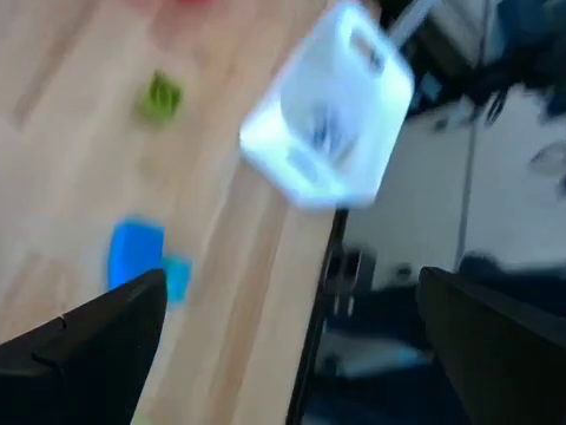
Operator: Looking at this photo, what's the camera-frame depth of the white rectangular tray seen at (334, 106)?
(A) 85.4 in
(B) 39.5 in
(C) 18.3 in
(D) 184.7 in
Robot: C
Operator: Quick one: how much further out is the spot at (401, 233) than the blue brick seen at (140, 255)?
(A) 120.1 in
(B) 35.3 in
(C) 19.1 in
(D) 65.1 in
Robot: D
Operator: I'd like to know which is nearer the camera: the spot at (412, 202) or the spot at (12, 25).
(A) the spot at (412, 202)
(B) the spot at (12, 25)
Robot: B
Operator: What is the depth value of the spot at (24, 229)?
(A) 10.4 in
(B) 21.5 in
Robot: A
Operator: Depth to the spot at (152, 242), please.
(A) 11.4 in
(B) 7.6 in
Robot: A
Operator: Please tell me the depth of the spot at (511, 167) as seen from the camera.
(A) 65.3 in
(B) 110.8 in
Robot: B
